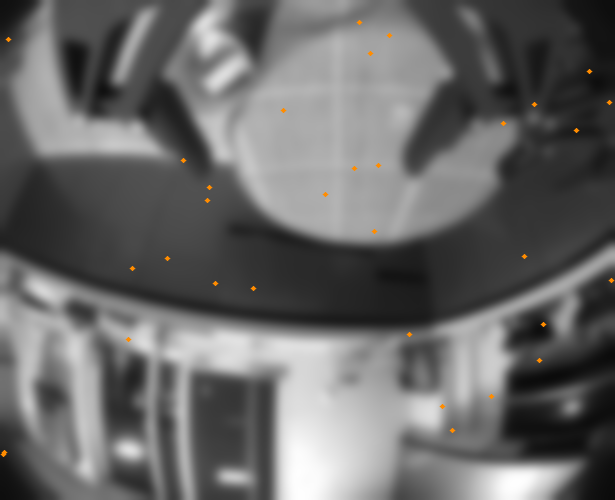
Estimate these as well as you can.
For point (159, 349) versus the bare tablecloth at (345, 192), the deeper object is point (159, 349).
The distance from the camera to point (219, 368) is 125.6 cm.
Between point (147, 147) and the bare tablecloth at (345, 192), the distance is 109.8 cm.
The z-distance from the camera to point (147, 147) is 95.4 cm.
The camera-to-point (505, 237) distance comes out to 70.2 cm.
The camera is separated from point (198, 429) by 102.8 cm.
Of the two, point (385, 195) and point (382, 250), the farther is point (382, 250).
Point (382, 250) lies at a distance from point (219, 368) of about 118.5 cm.
